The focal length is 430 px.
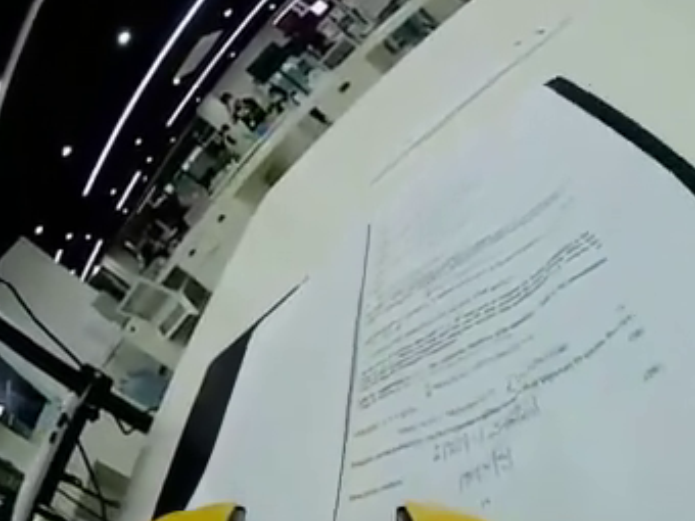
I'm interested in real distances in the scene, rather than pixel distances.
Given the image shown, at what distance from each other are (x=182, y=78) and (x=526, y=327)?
635.1 cm

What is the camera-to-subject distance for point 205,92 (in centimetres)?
557.8

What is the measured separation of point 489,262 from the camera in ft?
0.668

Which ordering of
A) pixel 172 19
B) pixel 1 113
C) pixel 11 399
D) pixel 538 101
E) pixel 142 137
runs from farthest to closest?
pixel 142 137, pixel 172 19, pixel 1 113, pixel 11 399, pixel 538 101

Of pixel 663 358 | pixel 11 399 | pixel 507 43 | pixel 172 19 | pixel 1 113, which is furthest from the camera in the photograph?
pixel 172 19

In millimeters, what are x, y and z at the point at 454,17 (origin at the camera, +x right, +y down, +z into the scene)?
(245, -548, 837)

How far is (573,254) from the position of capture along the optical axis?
0.161m

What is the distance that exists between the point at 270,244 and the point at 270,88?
17.442 feet

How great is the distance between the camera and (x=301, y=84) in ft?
17.750

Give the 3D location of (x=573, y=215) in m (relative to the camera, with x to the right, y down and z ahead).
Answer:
(0.101, -0.023, 0.175)

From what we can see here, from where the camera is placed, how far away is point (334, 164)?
0.706 meters

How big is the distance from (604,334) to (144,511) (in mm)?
461

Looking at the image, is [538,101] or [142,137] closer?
[538,101]

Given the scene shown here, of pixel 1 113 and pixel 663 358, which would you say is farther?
pixel 1 113

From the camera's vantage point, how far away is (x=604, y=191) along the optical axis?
0.551 feet

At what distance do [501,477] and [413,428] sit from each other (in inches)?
2.12

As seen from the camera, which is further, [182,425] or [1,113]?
[1,113]

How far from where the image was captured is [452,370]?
17.5cm

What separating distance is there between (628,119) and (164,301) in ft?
10.930

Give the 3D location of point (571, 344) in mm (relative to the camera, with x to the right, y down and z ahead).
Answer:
(79, 26, 134)

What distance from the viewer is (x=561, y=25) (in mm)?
353

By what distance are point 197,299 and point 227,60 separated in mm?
4019

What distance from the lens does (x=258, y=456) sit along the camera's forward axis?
0.257 m
